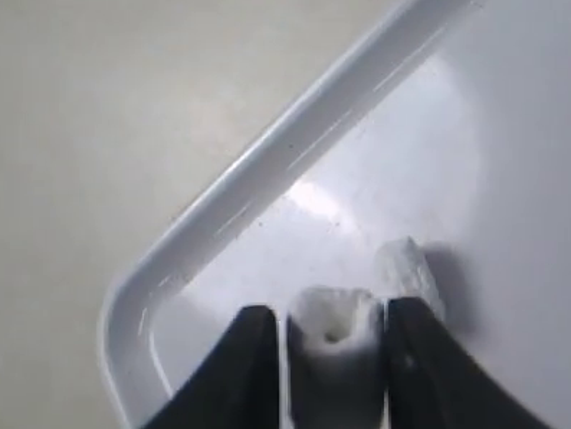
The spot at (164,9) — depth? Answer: 29.3 centimetres
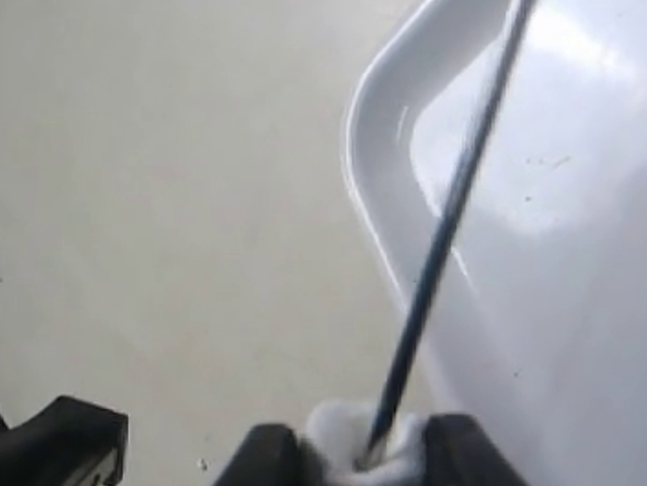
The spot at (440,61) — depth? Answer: 23.7 centimetres
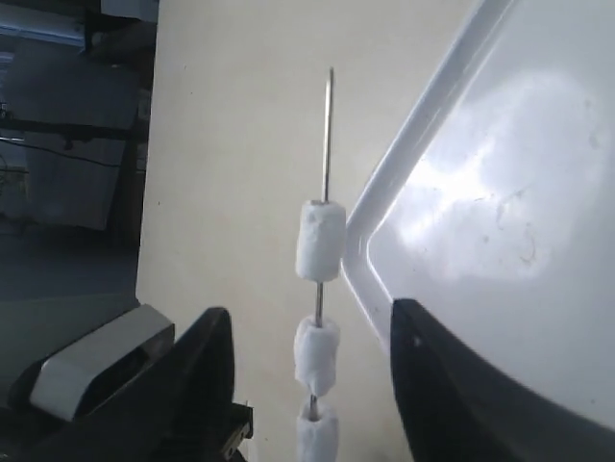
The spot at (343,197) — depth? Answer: 32.9 centimetres
